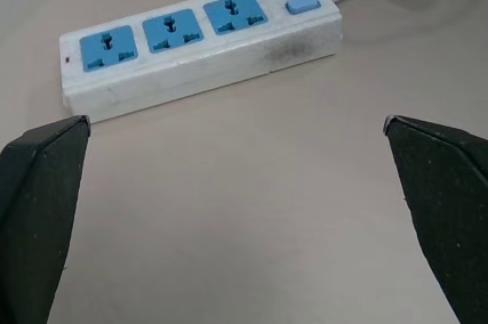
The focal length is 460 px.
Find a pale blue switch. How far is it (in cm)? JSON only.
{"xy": [301, 3], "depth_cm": 27.9}
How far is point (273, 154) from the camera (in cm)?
25.2
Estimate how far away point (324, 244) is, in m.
0.215
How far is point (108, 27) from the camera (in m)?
0.295
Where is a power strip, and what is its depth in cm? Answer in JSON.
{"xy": [143, 61], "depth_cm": 27.2}
